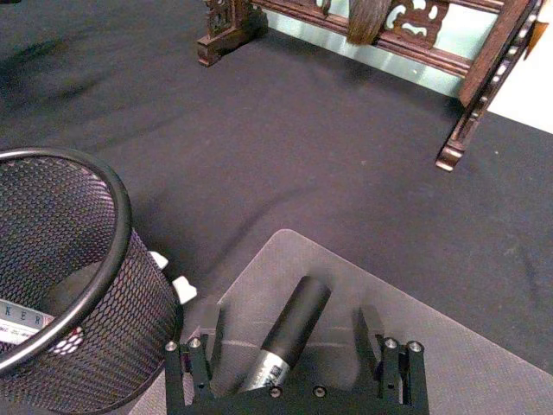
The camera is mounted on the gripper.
Query: Work out how far the spot at 434,268 is from the camera's viewpoint. (in millimeters) Just the number.
Result: 212
Query: the depth at the spot at 395,169, in millimeters? Just the number.
Result: 264
Query: Depth estimate for the spot at 214,105, please. (in millimeters) Just the number.
Result: 310
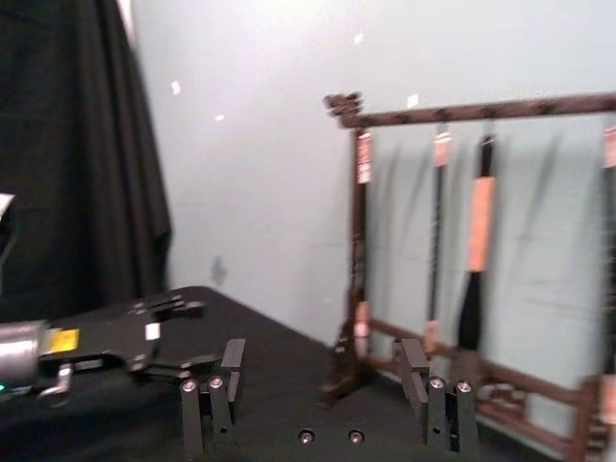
Query: Work out how far the spot at 211,27 is from the camera's viewpoint. (in millimeters) Just the number.
Result: 714
Query: the depth at the spot at 93,22, in millimeters? Just the number.
Result: 859
Query: Depth estimate for the spot at 455,38, please. (in millimeters) Just the number.
Result: 393
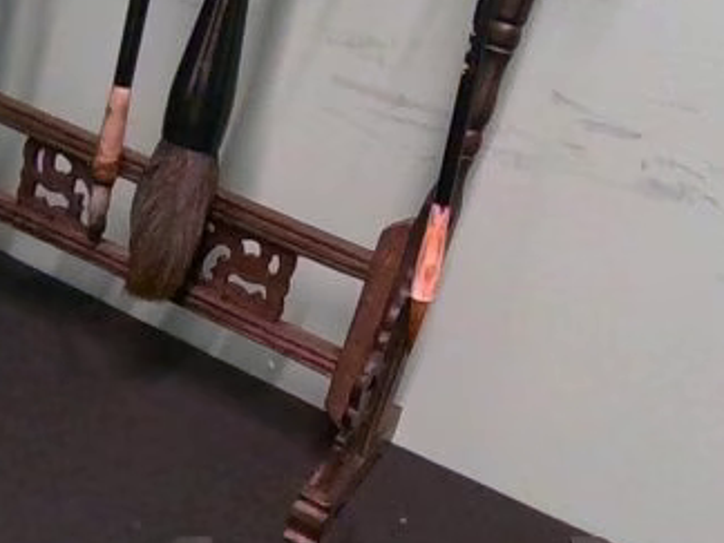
Query: Work out how far the spot at 101,199 is from the camera's viewpoint. (in millimeters) Just the number.
Result: 381
Query: the depth at the spot at 548,146, in millimeters? Just the number.
Result: 367
Query: Depth estimate for the spot at 369,32, please. (in millimeters) Just the number.
Result: 385
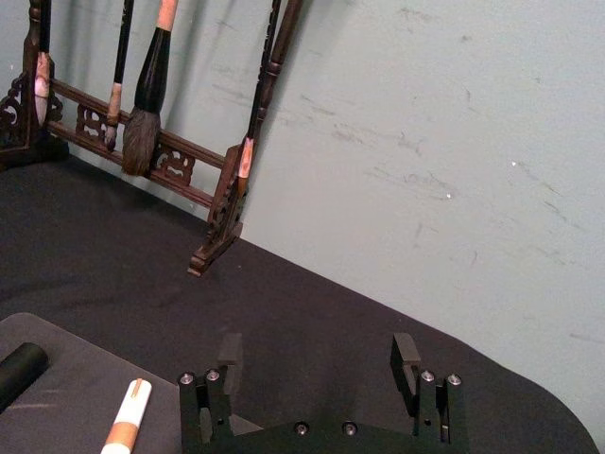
Query: Work out how far the spot at 308,399 is from the camera's viewpoint. (in millimeters) Just the number.
Result: 284
Query: the depth at the spot at 204,365, in millimeters? Just the number.
Result: 279
Query: Depth estimate for the spot at 400,346, please. (in millimeters) Just the number.
Result: 154
